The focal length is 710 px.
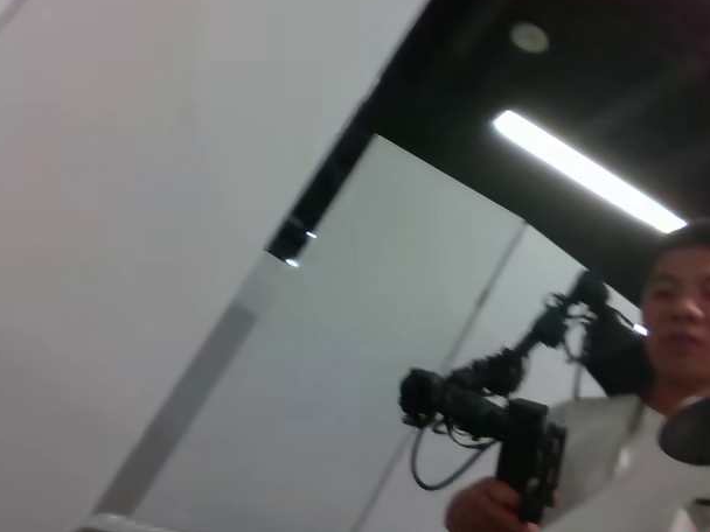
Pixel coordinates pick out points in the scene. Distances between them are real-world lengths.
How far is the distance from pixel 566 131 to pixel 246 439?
11.468ft

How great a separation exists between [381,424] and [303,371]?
0.603 ft

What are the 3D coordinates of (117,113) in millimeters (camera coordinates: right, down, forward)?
(-263, -169, 794)

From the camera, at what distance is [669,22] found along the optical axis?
3.200 m

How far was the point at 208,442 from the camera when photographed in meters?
1.290

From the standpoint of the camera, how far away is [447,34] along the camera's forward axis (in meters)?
4.013

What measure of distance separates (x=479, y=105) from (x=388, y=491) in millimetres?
3444

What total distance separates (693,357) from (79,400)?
0.700 metres

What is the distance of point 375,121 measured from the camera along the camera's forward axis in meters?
5.081

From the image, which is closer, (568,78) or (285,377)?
(285,377)

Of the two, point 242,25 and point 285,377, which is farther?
point 285,377

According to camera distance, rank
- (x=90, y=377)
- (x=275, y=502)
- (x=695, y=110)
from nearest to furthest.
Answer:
1. (x=90, y=377)
2. (x=275, y=502)
3. (x=695, y=110)

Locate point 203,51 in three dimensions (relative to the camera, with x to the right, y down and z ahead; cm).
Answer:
(-17.6, -25.0, 83.4)

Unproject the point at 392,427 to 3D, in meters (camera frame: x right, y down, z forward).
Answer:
(0.074, 0.314, 1.380)

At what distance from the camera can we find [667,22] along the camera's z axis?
10.532ft

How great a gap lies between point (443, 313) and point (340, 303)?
0.702ft

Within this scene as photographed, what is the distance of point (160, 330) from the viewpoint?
0.780 meters

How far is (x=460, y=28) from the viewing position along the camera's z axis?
390.3cm

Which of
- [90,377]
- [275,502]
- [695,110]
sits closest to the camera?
[90,377]

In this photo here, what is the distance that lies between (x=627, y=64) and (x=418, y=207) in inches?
101.17

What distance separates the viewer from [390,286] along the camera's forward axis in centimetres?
143.2

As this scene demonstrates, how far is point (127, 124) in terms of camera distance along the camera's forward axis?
2.613 ft

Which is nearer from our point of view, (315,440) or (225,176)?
(225,176)
